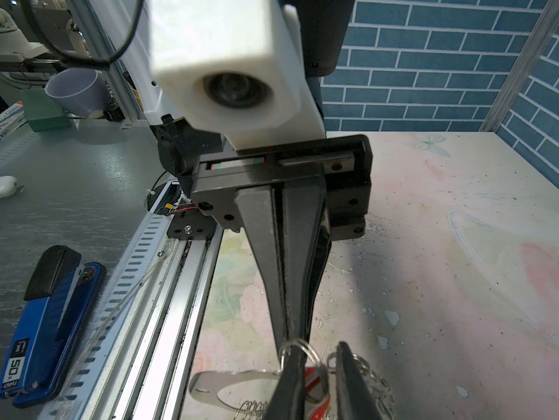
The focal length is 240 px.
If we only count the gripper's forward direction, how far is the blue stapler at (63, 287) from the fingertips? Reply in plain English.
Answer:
Along the gripper's pointing direction, the blue stapler at (63, 287) lies ahead of the fingertips by 151 millimetres.
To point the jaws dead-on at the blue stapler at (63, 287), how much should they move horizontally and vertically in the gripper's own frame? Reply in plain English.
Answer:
In gripper coordinates, pointing the fingers straight at the blue stapler at (63, 287) calls for a shift of 303 millimetres left and 107 millimetres down.
